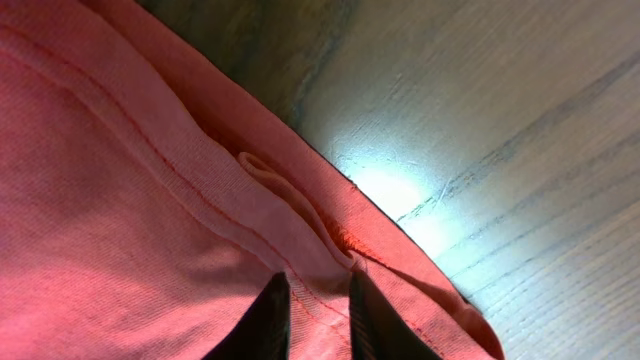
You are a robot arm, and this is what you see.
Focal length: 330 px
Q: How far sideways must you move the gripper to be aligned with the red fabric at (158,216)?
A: About 0.044 metres to the left, I think.
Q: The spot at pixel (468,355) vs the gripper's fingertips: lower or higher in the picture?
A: In the picture, the spot at pixel (468,355) appears lower than the gripper's fingertips.
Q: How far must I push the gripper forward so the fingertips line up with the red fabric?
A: It's 0.005 metres.
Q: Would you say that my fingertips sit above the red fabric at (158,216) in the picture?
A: No.
